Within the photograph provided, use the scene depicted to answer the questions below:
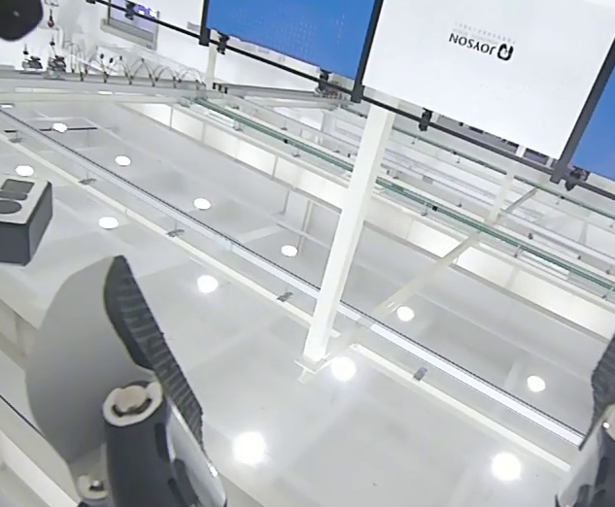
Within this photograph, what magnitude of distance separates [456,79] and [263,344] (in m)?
3.444

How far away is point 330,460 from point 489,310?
2.810m

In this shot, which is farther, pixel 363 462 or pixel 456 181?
pixel 456 181

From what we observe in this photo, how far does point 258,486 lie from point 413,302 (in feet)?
9.092

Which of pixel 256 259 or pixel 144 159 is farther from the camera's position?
pixel 144 159

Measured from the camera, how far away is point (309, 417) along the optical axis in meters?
4.644

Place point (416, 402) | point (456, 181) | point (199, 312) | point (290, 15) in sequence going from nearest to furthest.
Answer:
point (290, 15) < point (416, 402) < point (199, 312) < point (456, 181)

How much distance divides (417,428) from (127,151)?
588.5 centimetres

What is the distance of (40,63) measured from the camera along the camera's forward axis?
7.777 meters

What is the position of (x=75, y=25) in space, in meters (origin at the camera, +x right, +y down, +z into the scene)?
(-3.382, -3.328, 7.360)

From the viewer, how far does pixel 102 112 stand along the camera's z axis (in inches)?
322.20

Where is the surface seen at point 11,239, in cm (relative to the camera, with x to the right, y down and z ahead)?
(-17.4, -0.8, 29.7)

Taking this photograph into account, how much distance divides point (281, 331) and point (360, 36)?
3.246 metres

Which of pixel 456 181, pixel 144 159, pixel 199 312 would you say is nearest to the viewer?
pixel 199 312

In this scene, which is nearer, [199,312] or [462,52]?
[462,52]

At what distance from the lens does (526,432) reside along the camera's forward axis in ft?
14.480

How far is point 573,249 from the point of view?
5.778 m

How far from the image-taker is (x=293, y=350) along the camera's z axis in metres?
5.135

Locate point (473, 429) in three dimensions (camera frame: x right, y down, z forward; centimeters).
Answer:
(173.5, 185.8, 460.6)

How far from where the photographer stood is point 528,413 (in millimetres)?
4208

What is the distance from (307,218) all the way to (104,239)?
2.573 meters

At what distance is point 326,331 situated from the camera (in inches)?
170.03

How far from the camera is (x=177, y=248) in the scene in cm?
608.6
